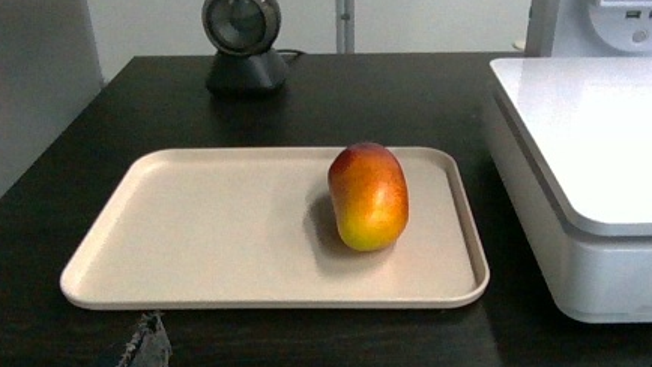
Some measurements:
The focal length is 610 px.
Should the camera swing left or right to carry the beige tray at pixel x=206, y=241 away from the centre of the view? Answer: right
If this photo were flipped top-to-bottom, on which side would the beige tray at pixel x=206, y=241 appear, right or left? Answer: left
